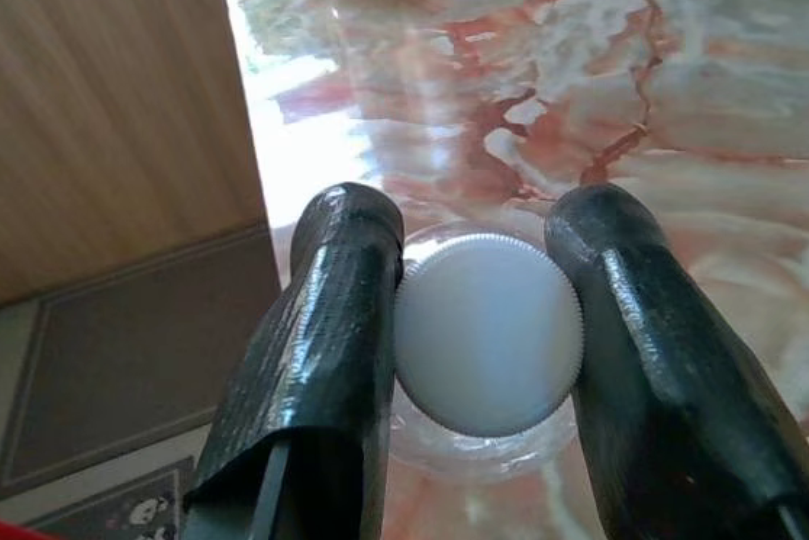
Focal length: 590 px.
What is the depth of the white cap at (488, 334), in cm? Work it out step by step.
Real size ≈ 2.7 cm
Edges: (488, 234), (488, 436)
Size in pixels = 436 − 234 = 202 px
Depth = focal length × real size / size in pixels = 590 × 2.7 / 202 = 7.9 cm
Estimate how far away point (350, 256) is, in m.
0.079
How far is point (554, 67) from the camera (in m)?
0.396
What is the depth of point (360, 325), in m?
0.067
